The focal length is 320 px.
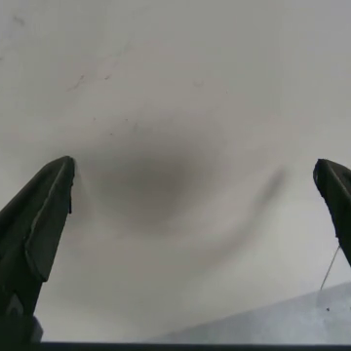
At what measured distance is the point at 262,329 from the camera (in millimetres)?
586

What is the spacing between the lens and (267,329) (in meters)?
0.584

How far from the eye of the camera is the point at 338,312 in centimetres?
56.2

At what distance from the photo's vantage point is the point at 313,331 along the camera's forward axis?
0.562 meters
